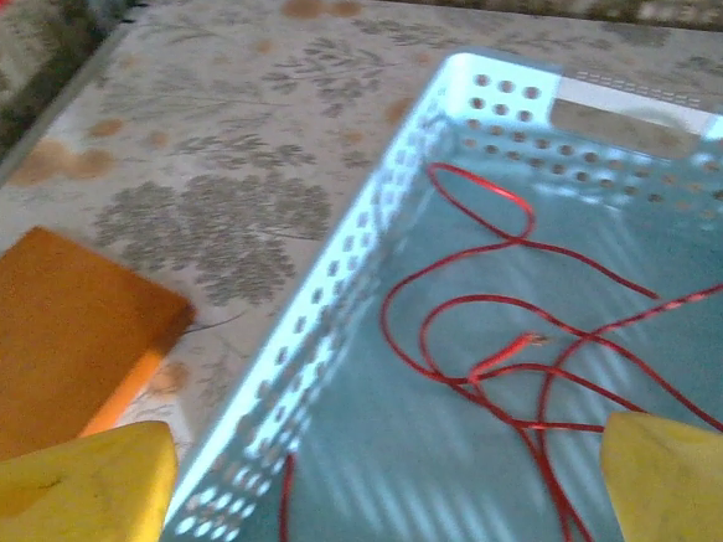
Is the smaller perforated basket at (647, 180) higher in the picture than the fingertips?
Yes
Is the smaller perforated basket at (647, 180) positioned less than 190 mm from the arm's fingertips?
No
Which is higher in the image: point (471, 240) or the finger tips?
Point (471, 240)
